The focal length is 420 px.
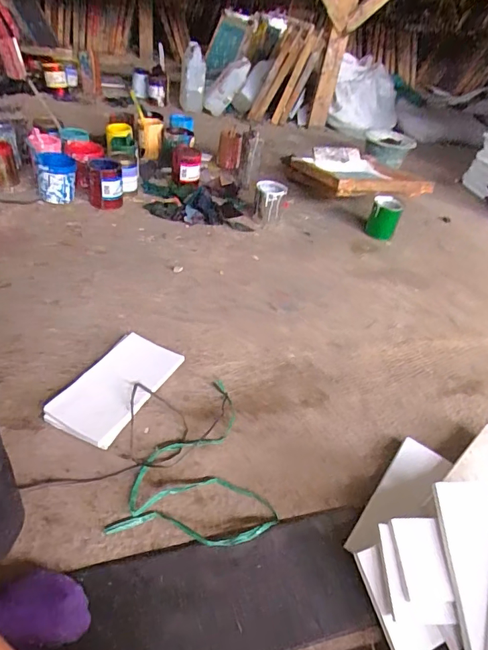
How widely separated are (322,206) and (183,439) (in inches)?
43.43

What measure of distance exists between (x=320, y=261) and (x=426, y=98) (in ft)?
5.106

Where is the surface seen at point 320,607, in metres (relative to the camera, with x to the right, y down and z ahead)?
(0.111, 0.411, 0.609)

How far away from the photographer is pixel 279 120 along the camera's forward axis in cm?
217.4

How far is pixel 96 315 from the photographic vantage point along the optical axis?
1015 mm

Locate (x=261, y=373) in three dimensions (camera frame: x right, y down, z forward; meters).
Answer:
(0.040, 0.110, 0.943)

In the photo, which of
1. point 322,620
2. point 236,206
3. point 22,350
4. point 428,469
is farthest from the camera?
point 236,206

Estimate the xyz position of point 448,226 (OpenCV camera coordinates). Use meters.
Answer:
(0.773, -0.371, 1.579)

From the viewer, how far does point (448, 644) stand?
57.3 centimetres

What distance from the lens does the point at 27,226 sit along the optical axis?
1.242 meters

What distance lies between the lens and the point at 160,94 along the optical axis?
219.6 cm

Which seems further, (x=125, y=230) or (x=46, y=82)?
(x=46, y=82)

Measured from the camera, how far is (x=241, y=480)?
74.5cm

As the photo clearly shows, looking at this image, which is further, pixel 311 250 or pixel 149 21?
pixel 149 21

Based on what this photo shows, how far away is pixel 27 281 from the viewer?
1062 mm

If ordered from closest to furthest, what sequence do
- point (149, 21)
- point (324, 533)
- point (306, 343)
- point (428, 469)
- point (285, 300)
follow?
point (324, 533), point (428, 469), point (306, 343), point (285, 300), point (149, 21)

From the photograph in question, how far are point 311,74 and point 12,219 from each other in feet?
5.173

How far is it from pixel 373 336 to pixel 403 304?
0.190 meters

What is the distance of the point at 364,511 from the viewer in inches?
27.60

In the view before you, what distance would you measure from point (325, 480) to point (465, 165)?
169.8 centimetres

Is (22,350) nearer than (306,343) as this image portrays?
Yes

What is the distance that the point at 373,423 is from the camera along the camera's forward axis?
0.860m

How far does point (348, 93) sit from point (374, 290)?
133.7 centimetres
